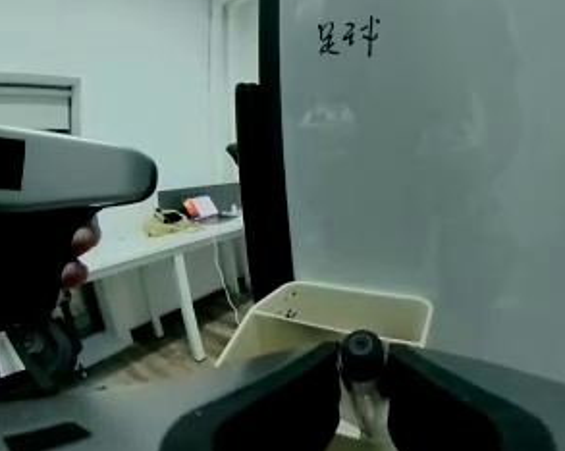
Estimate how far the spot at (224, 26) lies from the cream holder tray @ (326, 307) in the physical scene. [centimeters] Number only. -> 295.4
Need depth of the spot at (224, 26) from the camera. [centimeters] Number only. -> 242.6
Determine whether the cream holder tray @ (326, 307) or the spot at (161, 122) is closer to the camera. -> cream holder tray @ (326, 307)
